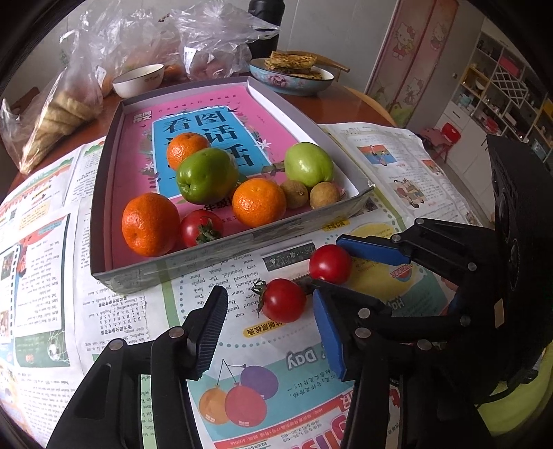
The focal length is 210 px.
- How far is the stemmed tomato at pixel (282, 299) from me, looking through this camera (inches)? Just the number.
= 4.9
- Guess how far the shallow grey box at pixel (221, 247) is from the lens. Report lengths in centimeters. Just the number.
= 12.9
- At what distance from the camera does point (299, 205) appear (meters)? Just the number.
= 0.166
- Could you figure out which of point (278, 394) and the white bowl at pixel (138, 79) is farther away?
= white bowl at pixel (138, 79)
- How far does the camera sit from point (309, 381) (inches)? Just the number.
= 4.6
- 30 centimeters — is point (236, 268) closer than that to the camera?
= Yes
